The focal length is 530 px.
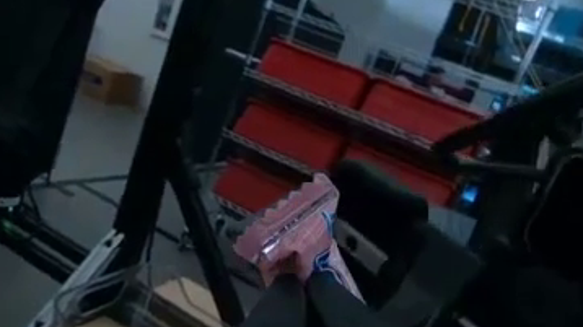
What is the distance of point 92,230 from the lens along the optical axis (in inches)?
109.79

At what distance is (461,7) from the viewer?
4639mm

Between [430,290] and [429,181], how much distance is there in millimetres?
2339

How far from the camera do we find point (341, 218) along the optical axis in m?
0.24

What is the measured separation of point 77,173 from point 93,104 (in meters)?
2.00

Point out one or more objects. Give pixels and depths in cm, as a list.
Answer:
- pink-wrapped candy (292, 231): 11.4 cm

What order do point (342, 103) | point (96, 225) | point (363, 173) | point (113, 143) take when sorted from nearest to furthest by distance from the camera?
point (363, 173) < point (342, 103) < point (96, 225) < point (113, 143)

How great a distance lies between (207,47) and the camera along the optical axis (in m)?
0.57

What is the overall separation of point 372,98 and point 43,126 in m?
2.02

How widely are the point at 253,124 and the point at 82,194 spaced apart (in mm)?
1253

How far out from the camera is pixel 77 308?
0.57 meters

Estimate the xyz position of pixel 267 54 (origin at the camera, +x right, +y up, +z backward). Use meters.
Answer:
(-0.128, 0.541, -2.700)

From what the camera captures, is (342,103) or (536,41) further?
(536,41)

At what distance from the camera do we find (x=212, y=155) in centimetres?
283.9

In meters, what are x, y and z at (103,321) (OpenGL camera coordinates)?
(-0.227, -0.190, -0.605)

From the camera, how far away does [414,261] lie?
192mm

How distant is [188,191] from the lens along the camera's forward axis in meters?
0.57

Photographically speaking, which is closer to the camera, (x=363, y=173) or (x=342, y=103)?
(x=363, y=173)
